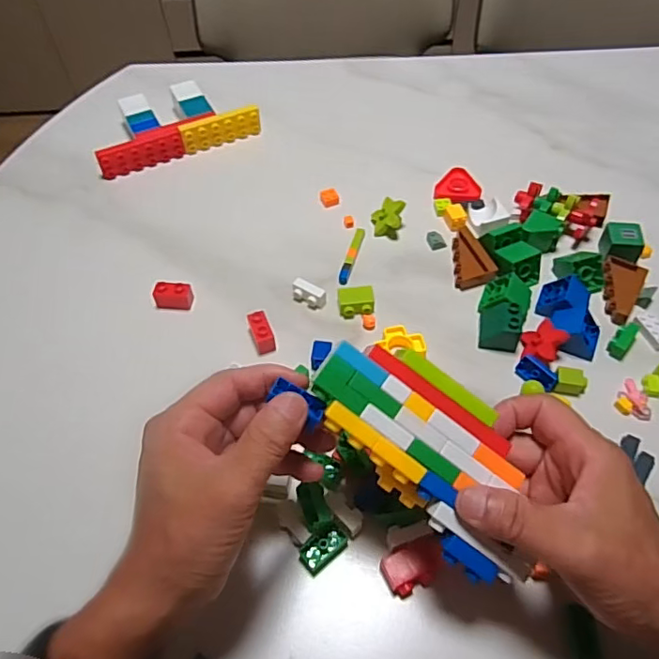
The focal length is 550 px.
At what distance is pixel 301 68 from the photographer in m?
0.731

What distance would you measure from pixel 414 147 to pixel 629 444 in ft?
1.348

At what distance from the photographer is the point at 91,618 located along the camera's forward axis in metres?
0.252

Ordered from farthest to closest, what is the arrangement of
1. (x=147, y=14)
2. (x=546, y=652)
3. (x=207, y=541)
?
(x=147, y=14) > (x=546, y=652) > (x=207, y=541)

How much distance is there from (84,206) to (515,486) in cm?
51.3

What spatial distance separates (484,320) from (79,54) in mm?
1967

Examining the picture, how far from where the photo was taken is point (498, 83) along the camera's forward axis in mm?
690

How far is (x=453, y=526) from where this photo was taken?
11.67 inches

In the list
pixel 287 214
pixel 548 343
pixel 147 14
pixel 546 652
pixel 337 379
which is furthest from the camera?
pixel 147 14

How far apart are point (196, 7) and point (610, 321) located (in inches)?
37.19

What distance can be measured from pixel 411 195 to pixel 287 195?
0.135 metres

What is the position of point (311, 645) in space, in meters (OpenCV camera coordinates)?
(-0.012, 0.199, 0.344)

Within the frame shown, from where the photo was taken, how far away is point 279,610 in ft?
1.151

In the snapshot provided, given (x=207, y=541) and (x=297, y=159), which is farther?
(x=297, y=159)

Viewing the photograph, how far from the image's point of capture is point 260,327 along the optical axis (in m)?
0.465

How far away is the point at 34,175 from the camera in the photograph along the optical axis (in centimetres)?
64.1

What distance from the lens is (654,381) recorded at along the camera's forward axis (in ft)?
1.439

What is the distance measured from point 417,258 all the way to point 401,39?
0.749 metres

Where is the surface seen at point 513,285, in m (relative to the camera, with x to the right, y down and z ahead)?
(0.160, -0.038, 0.476)

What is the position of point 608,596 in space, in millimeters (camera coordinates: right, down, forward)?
(134, 128, 262)

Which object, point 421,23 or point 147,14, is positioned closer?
point 421,23

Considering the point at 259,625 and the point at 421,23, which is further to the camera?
the point at 421,23

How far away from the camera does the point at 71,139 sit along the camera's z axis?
0.685 metres
